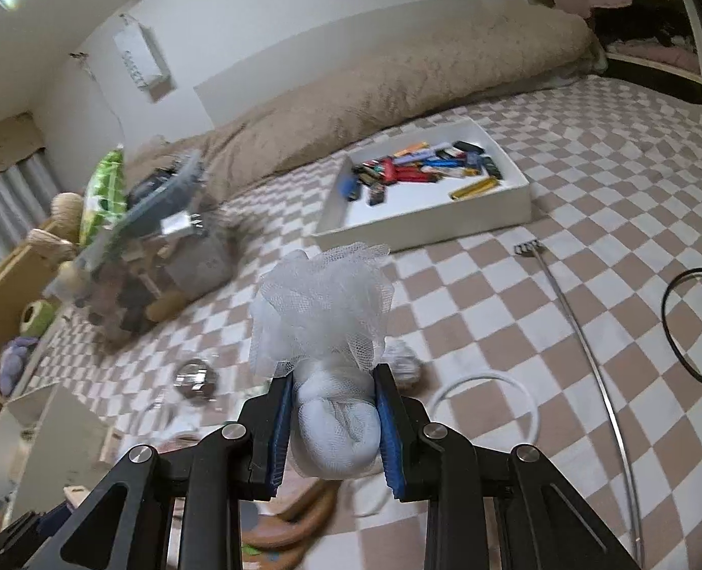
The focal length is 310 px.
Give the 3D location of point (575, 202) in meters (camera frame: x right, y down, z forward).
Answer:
(0.279, -0.103, 0.306)

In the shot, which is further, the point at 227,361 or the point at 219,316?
the point at 219,316

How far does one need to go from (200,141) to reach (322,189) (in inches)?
23.78

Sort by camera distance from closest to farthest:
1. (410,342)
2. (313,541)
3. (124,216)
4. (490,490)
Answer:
(490,490) → (313,541) → (410,342) → (124,216)

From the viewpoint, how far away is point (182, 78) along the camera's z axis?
0.877 metres

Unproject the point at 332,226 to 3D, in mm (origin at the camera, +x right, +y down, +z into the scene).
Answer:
(-26, -83, 442)

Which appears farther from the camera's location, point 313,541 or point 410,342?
point 410,342

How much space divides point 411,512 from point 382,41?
1254 millimetres

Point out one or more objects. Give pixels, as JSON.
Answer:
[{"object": "white ring", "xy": [483, 409]}, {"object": "white mesh pouf", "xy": [323, 309]}]

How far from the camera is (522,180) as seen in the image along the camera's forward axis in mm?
303

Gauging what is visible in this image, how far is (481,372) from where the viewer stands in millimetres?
215

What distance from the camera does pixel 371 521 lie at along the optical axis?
0.520ft

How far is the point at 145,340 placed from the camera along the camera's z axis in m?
0.472

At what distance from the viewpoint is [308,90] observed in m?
0.833

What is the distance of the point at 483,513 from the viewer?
47mm

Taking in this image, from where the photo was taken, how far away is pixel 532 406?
17.5 centimetres

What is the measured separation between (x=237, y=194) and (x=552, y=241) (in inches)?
33.30
